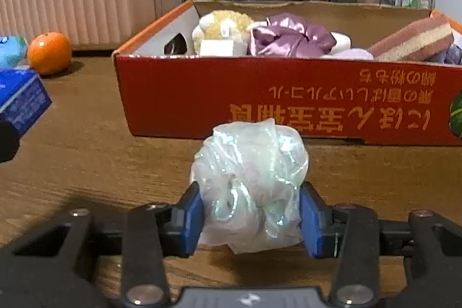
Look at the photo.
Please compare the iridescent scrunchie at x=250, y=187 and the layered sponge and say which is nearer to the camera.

The iridescent scrunchie, it seems.

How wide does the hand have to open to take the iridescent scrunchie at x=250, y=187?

Around 3.8 centimeters across.

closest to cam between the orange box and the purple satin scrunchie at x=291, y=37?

It looks like the orange box is nearer.

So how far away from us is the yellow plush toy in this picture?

Approximately 33.3 centimeters.

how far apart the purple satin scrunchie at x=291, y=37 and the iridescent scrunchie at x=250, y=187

Best guess: 21.3 centimeters.

